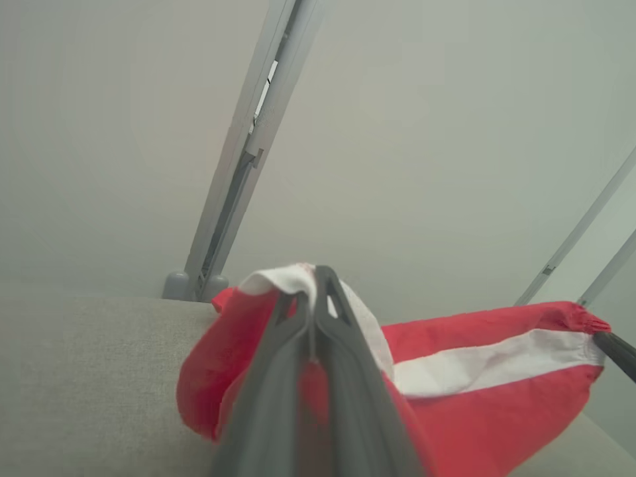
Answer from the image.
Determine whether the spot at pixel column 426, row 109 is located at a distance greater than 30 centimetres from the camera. Yes.
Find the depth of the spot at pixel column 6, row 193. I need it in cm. About 43.3 centimetres.
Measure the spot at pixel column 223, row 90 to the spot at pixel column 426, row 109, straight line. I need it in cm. About 37.5 centimetres.
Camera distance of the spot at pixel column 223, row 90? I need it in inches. About 18.9 inches.
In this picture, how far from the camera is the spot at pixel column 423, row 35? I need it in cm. About 55.8 centimetres.
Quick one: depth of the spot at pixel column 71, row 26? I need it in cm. About 38.1 centimetres.
